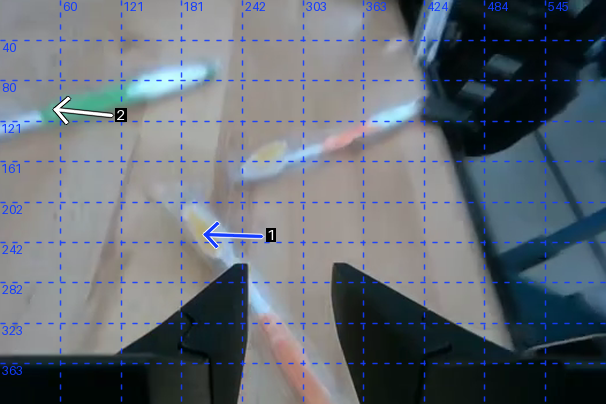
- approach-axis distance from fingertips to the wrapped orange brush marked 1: 79 mm
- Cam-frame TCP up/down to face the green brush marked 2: up
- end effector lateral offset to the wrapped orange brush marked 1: 35 mm left
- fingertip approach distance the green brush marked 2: 108 mm
